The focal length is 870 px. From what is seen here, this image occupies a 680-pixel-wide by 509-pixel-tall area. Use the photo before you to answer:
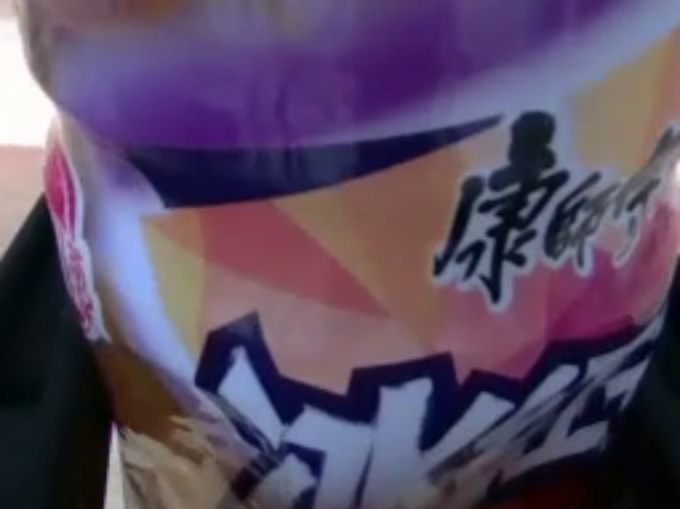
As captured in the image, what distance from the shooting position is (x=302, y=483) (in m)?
0.078

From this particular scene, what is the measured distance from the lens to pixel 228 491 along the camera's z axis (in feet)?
0.267

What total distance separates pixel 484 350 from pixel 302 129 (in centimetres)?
2.4

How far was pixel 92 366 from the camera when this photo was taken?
8.6 cm

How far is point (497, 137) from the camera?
0.207ft

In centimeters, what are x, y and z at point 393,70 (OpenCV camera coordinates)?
(0.3, -1.3, 5.9)

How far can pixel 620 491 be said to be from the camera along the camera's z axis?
0.290 ft

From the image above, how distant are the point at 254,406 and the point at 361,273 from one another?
0.016 m

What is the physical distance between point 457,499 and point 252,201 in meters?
0.035

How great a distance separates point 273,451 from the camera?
77 mm

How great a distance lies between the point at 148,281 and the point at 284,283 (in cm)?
1.2

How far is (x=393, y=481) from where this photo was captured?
0.078 metres

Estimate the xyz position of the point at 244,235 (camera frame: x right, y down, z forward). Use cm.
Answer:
(-0.8, -0.1, 6.6)

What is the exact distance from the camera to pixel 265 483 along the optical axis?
7.9 centimetres

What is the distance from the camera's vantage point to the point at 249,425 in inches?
2.98

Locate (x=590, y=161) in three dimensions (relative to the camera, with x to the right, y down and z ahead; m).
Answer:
(0.019, -0.007, 0.067)
